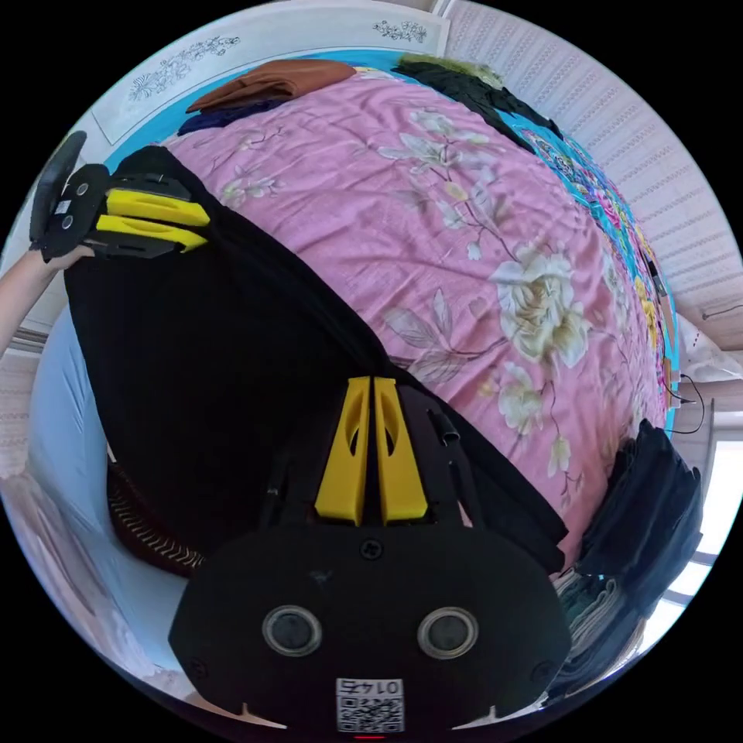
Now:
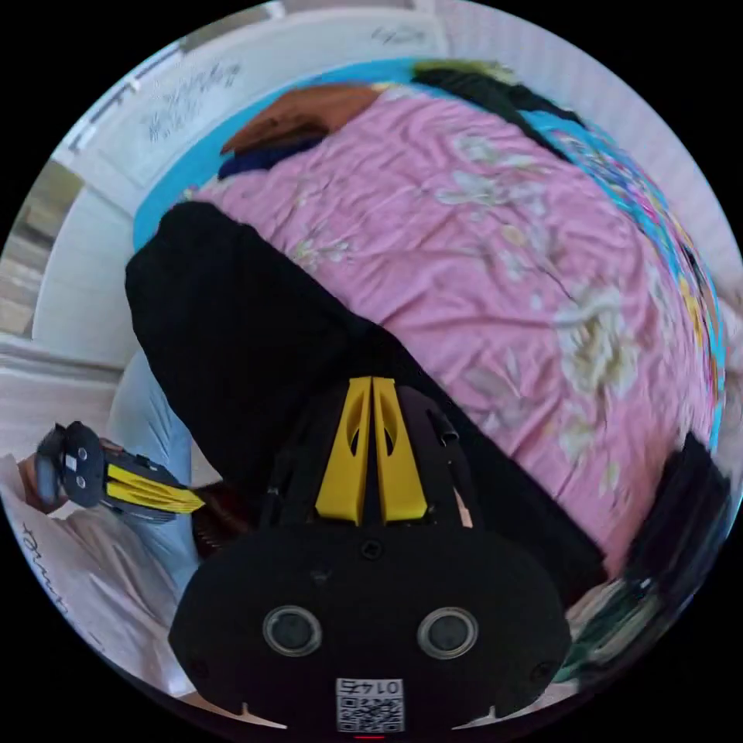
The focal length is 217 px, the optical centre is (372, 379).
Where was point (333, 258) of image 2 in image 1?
[256, 194]
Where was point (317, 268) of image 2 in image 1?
[241, 204]
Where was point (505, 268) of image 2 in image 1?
[441, 215]
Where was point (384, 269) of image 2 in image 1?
[306, 204]
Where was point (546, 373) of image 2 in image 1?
[482, 327]
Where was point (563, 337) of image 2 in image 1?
[503, 293]
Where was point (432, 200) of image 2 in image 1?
[374, 153]
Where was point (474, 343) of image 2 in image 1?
[398, 282]
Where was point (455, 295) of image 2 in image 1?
[382, 232]
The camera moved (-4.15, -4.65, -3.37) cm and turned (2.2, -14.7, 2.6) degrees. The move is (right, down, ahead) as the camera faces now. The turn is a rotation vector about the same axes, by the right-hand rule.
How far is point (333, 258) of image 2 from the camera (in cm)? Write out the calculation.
Match in image 1: (256, 194)
Lens distortion: too large to triangulate
Estimated depth ≈ 23.3 cm
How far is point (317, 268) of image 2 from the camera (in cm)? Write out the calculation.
Match in image 1: (241, 204)
Lens distortion: too large to triangulate
Estimated depth ≈ 23.4 cm
